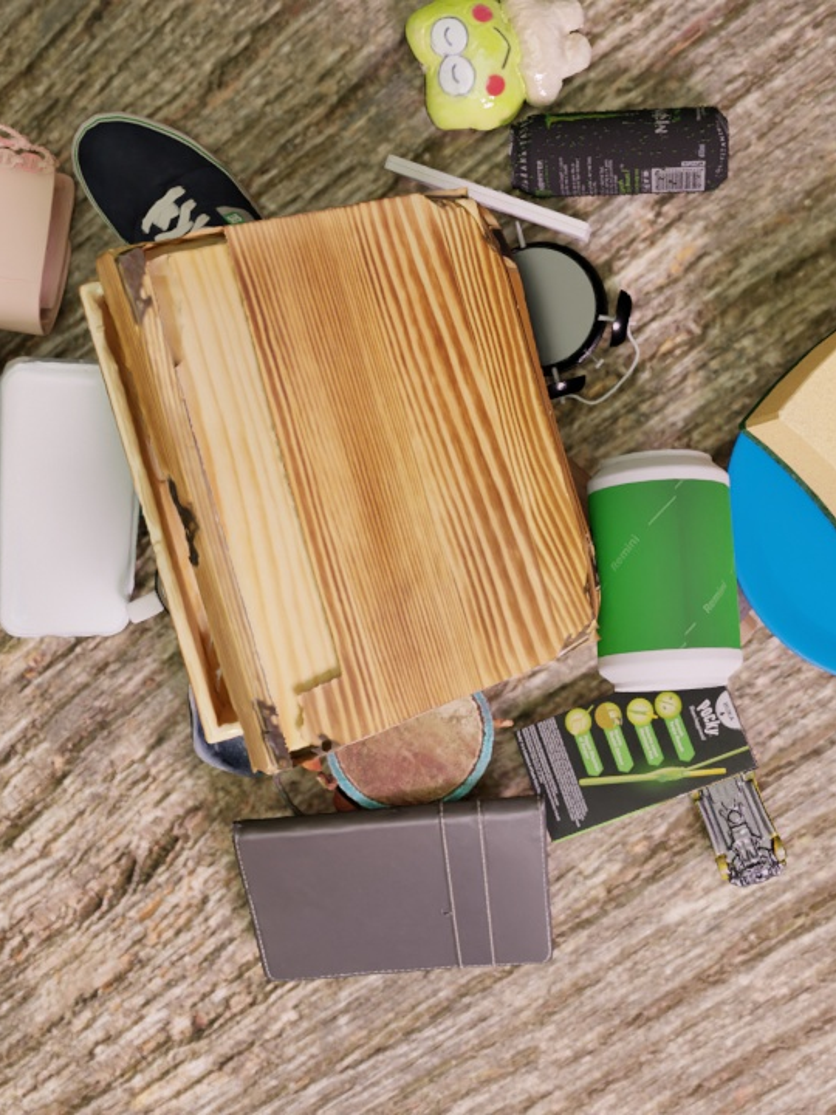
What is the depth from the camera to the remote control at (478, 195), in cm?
92.2
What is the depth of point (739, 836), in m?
0.968
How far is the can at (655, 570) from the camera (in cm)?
87.1
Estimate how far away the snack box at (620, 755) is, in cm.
97.2
